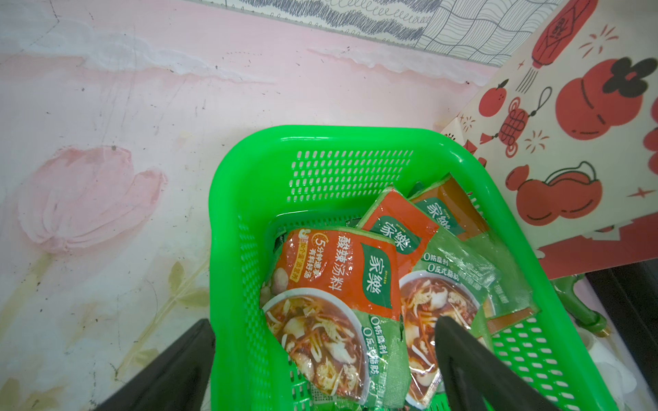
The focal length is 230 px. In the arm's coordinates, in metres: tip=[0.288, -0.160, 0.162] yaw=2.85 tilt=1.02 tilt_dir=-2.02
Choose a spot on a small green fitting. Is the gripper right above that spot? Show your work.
Small green fitting: pixel (576, 302)
Where the gripper would land: (291, 336)
Gap right in the image ≈ 0.373 m
Gap up in the image ≈ 0.038 m
Image right, in the arm's axes = (cos(yaw), sin(yaw)) = (cos(2.85), sin(2.85)) = (-0.958, 0.287)
Image up, in the arm's axes = (-sin(yaw), cos(yaw)) = (-0.287, -0.958)
Move = gap right · image right + gap up · image up = 0.373 · (-0.958, 0.287) + 0.038 · (-0.287, -0.958) = (-0.368, 0.071) m
New position = tip + move = (0.288, -0.160) + (-0.368, 0.071) = (-0.080, -0.089) m
Distance to move = √((-0.368)² + 0.071²) = 0.375 m
Lined up (within 0.02 m)? 0.375 ≥ 0.02, so no
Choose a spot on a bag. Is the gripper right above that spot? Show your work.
Bag: pixel (569, 107)
Where the gripper would land: (291, 336)
Gap right in the image ≈ 0.207 m
Gap up in the image ≈ 0.157 m
Image right, in the arm's axes = (cos(yaw), sin(yaw)) = (cos(2.85), sin(2.85)) = (-0.958, 0.287)
Image up, in the arm's axes = (-sin(yaw), cos(yaw)) = (-0.287, -0.958)
Move = gap right · image right + gap up · image up = 0.207 · (-0.958, 0.287) + 0.157 · (-0.287, -0.958) = (-0.243, -0.091) m
New position = tip + move = (0.288, -0.160) + (-0.243, -0.091) = (0.045, -0.251) m
Distance to move = √((-0.243)² + (-0.091)²) = 0.259 m
Lined up (within 0.02 m)? 0.259 ≥ 0.02, so no
